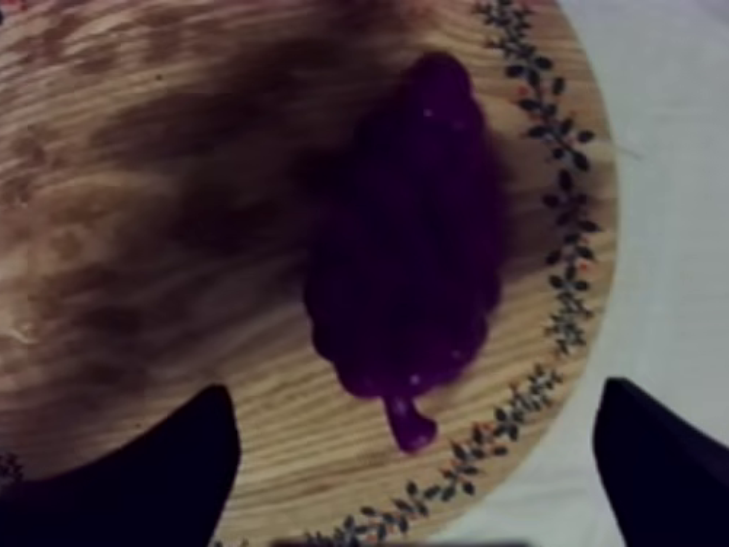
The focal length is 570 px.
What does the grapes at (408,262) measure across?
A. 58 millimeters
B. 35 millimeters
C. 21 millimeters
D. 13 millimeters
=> A
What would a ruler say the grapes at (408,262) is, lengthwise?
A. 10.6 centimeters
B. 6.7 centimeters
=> A
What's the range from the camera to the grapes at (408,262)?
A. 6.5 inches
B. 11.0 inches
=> A
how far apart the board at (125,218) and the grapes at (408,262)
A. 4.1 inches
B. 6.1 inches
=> A
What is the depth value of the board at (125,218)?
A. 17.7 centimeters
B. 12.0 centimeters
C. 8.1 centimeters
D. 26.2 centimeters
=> A
